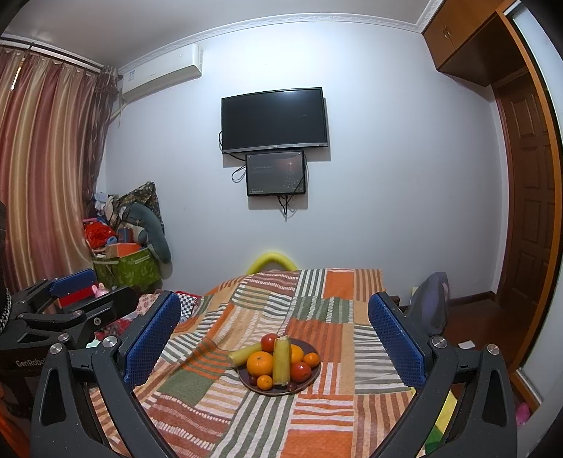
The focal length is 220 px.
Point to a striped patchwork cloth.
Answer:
(316, 427)

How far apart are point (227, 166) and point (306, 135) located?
60.2cm

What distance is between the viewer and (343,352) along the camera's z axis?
49.1cm

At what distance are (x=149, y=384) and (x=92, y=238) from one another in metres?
1.578

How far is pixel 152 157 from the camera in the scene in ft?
5.327

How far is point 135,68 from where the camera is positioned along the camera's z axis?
54.48 inches

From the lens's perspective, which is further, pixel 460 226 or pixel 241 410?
pixel 460 226

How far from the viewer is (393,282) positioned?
60.01 inches

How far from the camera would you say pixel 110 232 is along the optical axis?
141.6 cm

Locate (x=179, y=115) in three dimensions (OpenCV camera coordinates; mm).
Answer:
(-826, -942, 1543)

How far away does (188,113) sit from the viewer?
153.2 cm

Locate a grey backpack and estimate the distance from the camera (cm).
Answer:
(430, 300), 122.9 cm

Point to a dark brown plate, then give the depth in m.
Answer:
(314, 377), 0.405 m

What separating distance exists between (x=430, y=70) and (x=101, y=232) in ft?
9.885

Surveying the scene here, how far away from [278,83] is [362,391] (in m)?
1.775

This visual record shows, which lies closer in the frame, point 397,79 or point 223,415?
point 223,415

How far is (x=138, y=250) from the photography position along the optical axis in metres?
1.476

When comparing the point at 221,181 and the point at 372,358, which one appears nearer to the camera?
the point at 372,358

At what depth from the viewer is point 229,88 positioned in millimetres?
1462

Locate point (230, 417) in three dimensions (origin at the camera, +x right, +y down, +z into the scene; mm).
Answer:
(-91, 354, 305)
